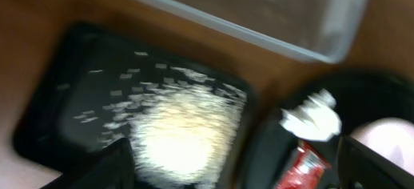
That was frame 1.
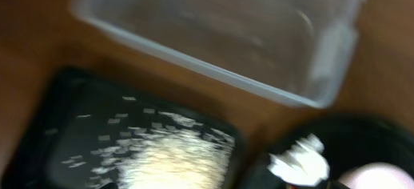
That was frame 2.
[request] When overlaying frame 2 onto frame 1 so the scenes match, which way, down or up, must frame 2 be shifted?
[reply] up
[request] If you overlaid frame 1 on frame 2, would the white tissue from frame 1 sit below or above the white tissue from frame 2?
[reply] above
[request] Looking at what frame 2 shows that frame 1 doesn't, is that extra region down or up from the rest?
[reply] up
